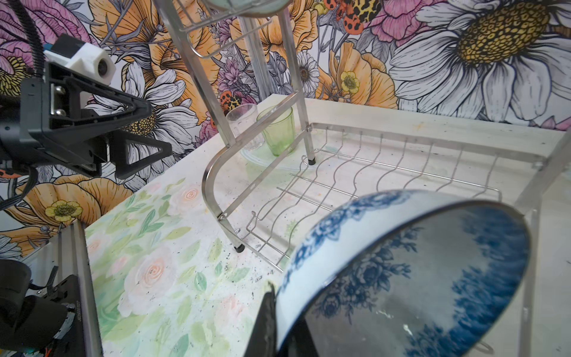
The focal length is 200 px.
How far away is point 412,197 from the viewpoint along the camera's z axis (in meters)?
0.063

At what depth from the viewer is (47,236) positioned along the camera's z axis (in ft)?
1.693

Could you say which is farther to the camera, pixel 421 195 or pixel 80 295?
pixel 80 295

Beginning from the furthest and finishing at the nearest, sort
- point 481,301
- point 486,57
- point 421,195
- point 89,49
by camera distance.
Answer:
point 486,57 → point 89,49 → point 481,301 → point 421,195

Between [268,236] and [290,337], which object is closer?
[290,337]

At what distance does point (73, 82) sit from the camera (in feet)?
0.602

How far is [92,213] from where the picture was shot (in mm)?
564

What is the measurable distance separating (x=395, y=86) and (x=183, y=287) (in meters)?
0.607

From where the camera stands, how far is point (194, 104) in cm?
65.6

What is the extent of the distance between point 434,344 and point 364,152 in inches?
13.78

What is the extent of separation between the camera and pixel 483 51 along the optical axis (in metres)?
0.358

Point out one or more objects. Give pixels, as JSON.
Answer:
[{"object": "blue-and-white bowl", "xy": [401, 277]}]

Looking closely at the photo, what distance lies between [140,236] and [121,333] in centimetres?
18.1

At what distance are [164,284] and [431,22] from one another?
66.0 centimetres

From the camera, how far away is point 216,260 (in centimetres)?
34.1

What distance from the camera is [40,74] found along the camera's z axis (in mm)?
175

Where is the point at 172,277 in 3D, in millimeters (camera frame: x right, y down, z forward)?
(-185, 141, 344)

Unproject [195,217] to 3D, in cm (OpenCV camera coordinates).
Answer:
(-17.9, 5.6, 42.6)
